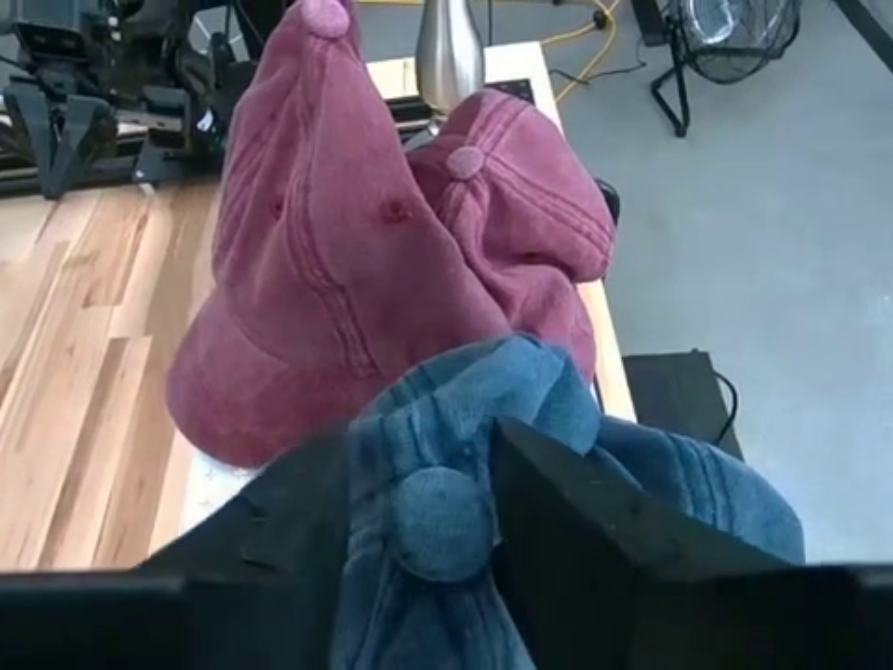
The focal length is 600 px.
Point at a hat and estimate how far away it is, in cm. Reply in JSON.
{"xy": [365, 281], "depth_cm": 21.6}
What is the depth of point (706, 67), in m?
1.75
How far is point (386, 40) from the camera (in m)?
2.40
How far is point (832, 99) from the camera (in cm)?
182.4
